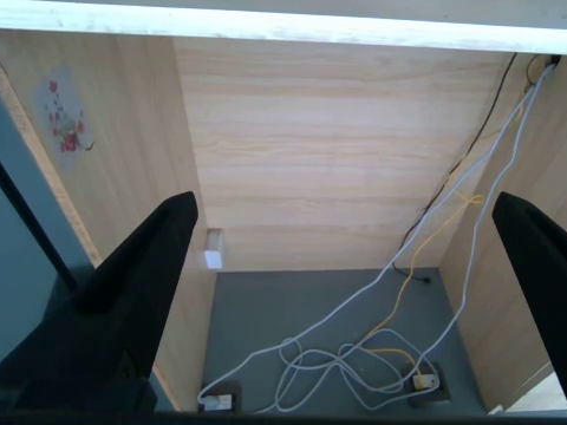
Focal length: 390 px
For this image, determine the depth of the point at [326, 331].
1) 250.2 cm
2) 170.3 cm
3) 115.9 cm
3)
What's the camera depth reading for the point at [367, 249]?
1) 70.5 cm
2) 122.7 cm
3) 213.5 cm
2)
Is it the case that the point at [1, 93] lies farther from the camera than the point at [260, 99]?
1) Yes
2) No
2)
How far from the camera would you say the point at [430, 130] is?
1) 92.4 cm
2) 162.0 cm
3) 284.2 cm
1)
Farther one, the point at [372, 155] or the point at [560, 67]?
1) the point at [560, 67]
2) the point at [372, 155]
2)
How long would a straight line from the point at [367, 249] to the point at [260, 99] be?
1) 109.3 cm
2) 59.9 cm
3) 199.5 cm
2)
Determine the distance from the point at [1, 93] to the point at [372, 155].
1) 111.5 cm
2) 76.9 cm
2)
